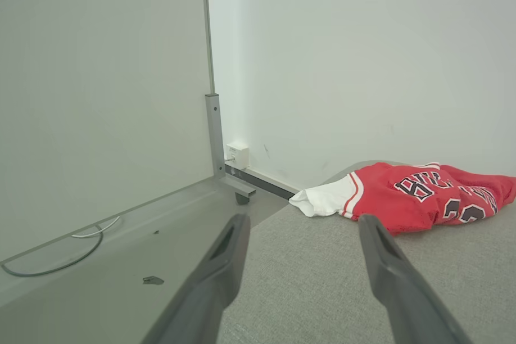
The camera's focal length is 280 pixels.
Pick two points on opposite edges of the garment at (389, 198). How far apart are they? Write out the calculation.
Actual size ~ 32.8 cm
Edge pixels: (291, 198), (514, 198)
Size in the image = 514 - 291 = 223 px
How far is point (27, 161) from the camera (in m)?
0.608
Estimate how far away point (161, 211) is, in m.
1.002
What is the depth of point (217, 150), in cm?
100.6
